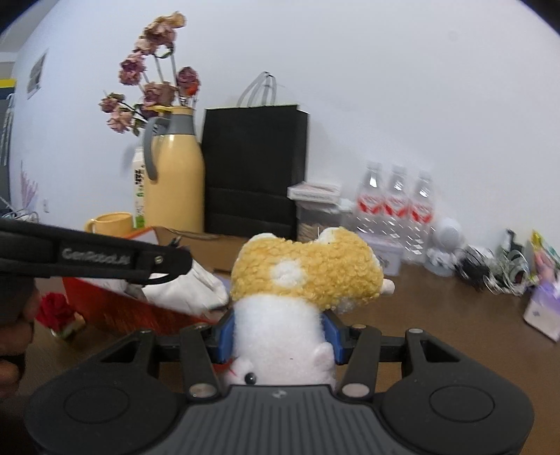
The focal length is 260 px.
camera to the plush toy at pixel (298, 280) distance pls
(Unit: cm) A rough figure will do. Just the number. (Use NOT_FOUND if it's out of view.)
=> 13
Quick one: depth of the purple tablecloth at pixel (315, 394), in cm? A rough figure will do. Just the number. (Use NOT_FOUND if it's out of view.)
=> NOT_FOUND
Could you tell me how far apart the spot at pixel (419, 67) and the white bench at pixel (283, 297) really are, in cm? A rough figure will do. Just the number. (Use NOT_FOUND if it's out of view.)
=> NOT_FOUND
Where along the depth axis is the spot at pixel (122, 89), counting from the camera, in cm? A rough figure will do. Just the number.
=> 72
